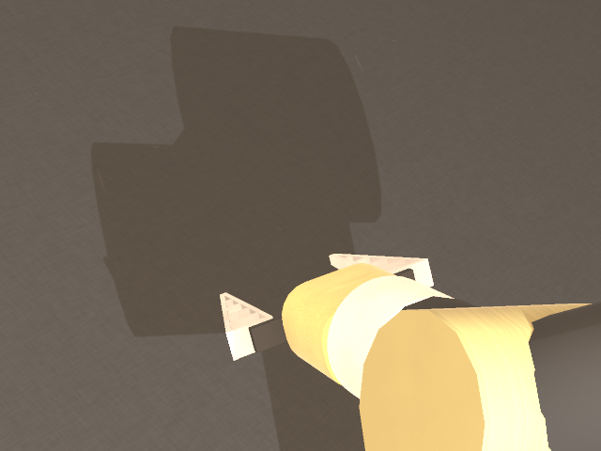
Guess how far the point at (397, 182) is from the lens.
1164mm.
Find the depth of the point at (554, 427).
532mm.
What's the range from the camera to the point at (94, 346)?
913mm.
